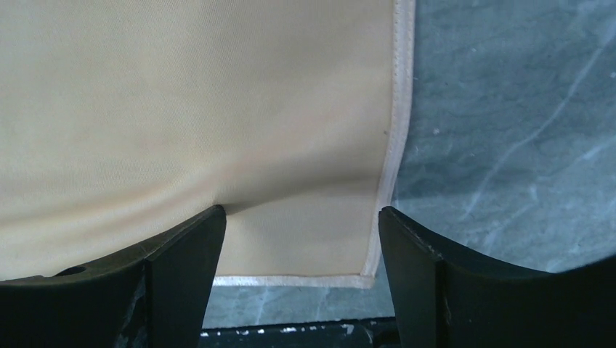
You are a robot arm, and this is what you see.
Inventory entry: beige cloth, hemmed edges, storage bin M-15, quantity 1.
[request] Estimate how far from the lens point <32, 262> is.
[reply] 189 mm
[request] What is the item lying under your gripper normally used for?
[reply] It looks like a cloth or napkin, which is normally used for wiping or drying things.
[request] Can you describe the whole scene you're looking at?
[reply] A pale beige cloth with stitched edges lies on a dark blue-grey surface with lighter, marble-like veins. Two black gripper fingers reach in from the lower left and lower right. The cloth has a soft fold or wrinkle across it, and one of its corners is visible near the right finger.
[request] Point <390, 182> vs point <232, 18>: how much deeper into the scene is the first?
[reply] 36 mm
[request] Give the 3D distance separating the napkin @ <181, 94> and point <585, 150>.
[reply] 185 mm
[request] Could you estimate how far the napkin @ <181, 94> is from the camera?
[reply] 135 mm
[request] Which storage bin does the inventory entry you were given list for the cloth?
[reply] Bin M-15
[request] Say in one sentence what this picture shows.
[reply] Two black gripper fingers are positioned over a pale hemmed cloth on a grey-blue, marble-patterned surface.
